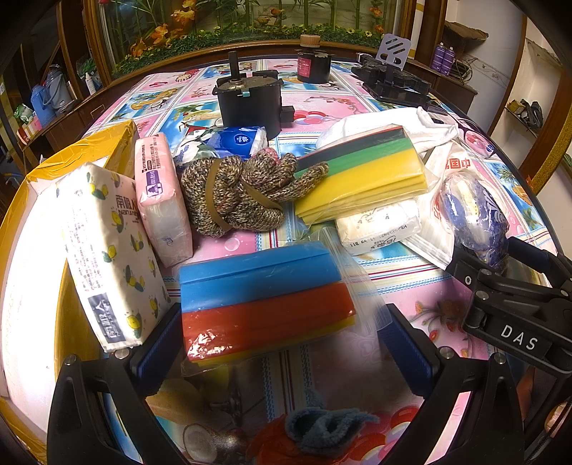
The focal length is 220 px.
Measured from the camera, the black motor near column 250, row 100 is 15.6 centimeters away.
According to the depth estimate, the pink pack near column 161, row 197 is 8.8 centimeters from the camera.
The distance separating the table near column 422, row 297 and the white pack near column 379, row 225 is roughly 5.6 centimeters.
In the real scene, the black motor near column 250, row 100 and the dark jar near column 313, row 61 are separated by 22.5 centimeters, point to point.
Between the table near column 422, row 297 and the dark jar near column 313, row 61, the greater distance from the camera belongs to the dark jar.
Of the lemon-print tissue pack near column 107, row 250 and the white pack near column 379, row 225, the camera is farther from the white pack.
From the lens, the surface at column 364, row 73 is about 32.5 centimeters away.
